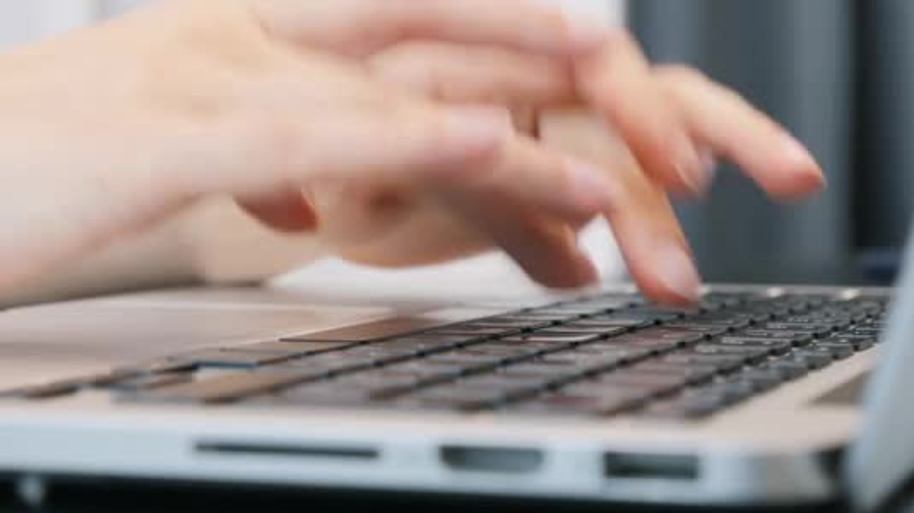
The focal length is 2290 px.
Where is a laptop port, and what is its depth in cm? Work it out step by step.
Position in the image: (492, 459)
Opposite edges: (440, 457), (543, 460)
Span in the image = sqrt((543 - 440)**2 + (460 - 457)**2) = 103 px
True span ~ 1.5 cm
Distance = focal length * true span / span in the image = 2290 * 1.5 / 103 = 33.3 cm
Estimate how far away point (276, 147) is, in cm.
42.4
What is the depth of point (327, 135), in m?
0.424
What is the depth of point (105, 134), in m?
0.428
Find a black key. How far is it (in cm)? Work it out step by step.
Position in the image: (225, 387)
Opposite edges: (130, 399), (314, 375)
Span in the image = sqrt((314 - 130)**2 + (399 - 375)**2) = 186 px
True span ~ 2.9 cm
Distance = focal length * true span / span in the image = 2290 * 2.9 / 186 = 35.7 cm
